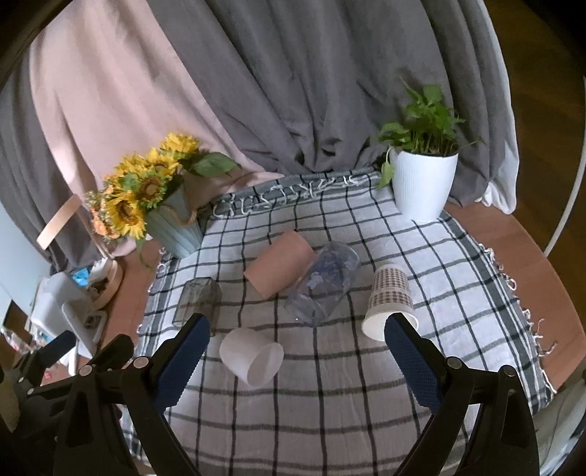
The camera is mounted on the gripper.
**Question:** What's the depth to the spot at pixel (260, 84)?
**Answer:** Around 14.4 in

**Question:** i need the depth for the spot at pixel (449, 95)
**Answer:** Around 11.6 in

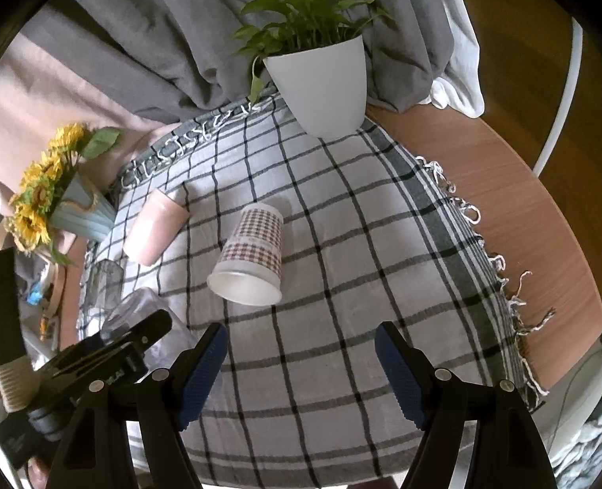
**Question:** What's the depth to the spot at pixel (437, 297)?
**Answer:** Around 8.0 in

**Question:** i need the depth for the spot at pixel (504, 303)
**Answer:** Around 6.8 in

